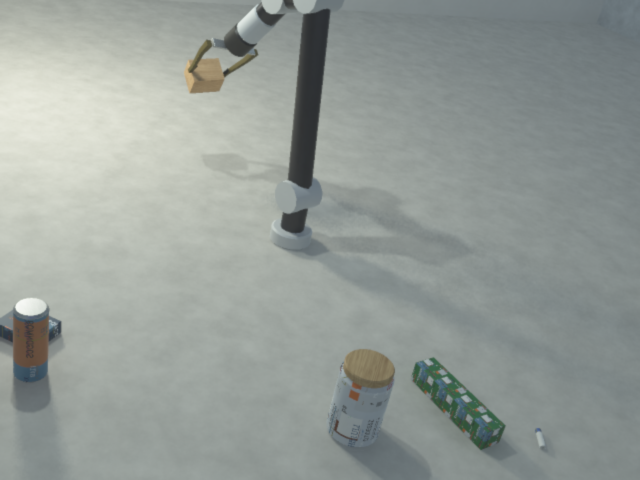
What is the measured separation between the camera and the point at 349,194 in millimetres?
2086

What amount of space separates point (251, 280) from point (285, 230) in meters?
0.182

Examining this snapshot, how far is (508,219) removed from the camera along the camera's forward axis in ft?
7.010

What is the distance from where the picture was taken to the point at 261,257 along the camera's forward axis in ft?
5.690

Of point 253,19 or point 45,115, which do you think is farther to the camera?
point 45,115

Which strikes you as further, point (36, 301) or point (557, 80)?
point (557, 80)

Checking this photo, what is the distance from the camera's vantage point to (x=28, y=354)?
124.1 centimetres

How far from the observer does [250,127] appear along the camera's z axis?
2.350 meters

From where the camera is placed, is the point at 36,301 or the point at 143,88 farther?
the point at 143,88

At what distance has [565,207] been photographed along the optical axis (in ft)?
7.472

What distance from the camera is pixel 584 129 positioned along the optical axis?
2.926 meters

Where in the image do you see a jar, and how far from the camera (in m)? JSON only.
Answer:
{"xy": [360, 398], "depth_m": 1.229}

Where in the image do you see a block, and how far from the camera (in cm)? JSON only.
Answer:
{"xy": [204, 76], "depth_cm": 188.9}

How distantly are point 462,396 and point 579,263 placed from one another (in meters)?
0.761

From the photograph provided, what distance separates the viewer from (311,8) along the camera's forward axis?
61.13 inches

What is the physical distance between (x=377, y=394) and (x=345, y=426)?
0.274 feet

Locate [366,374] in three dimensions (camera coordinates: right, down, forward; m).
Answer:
(0.072, 0.208, 1.227)

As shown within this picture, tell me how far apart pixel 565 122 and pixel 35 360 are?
2270mm

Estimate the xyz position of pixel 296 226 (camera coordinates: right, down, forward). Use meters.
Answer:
(-0.053, -0.030, 1.774)
